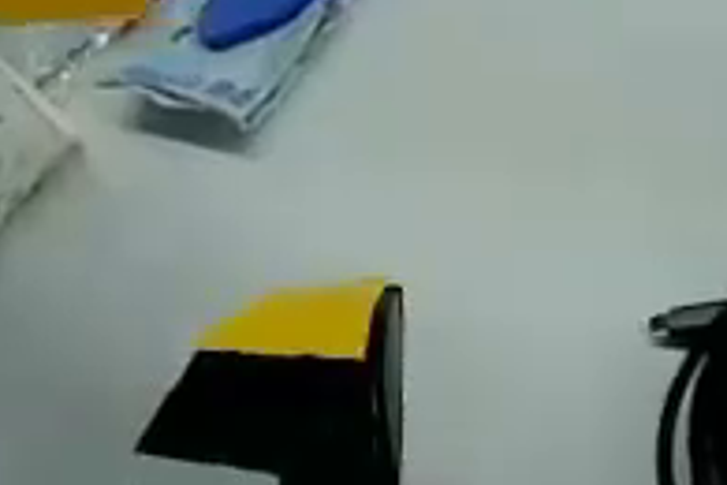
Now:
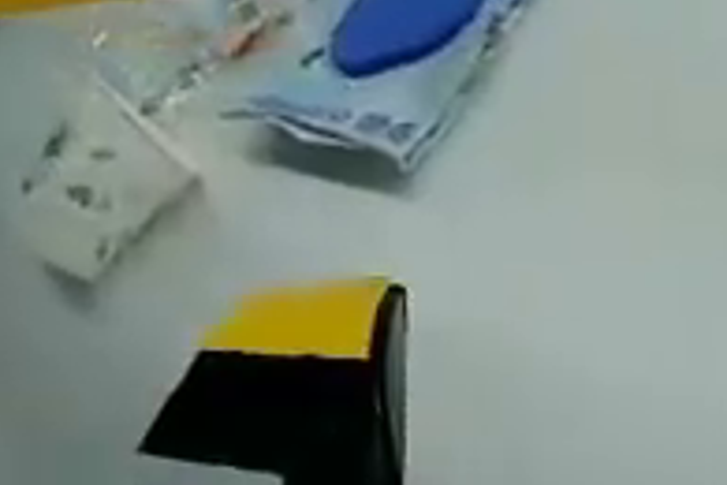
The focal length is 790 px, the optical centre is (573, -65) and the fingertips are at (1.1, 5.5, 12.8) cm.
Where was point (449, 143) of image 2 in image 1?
[288, 107]
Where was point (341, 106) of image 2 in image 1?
[196, 74]
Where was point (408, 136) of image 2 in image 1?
[249, 99]
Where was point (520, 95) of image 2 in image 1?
[357, 66]
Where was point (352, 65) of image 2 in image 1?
[214, 39]
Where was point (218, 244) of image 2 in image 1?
[98, 204]
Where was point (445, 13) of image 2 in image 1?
out of view
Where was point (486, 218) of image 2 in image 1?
[326, 178]
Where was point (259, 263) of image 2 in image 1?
[126, 217]
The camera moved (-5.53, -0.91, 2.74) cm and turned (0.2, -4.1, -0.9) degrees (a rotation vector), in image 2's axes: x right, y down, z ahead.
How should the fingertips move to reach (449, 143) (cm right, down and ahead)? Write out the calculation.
In image 1: (288, 107)
Lens distortion: too large to triangulate
Depth ~ 32.4 cm
Right of the camera ~ -5.2 cm
Down from the camera ~ 8.8 cm
Offset = (right, down, depth) - fingertips = (-5.2, 8.8, 32.4) - (1.1, 5.5, 12.8) = (-6.3, 3.3, 19.6) cm
Between the fingers? no
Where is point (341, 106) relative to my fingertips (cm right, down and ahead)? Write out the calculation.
In image 1: (196, 74)
Lens distortion: too large to triangulate
Depth ~ 35.1 cm
Right of the camera ~ -10.8 cm
Down from the camera ~ 8.0 cm
Offset = (right, down, depth) - fingertips = (-10.8, 8.0, 35.1) - (1.1, 5.5, 12.8) = (-11.9, 2.5, 22.3) cm
Between the fingers? no
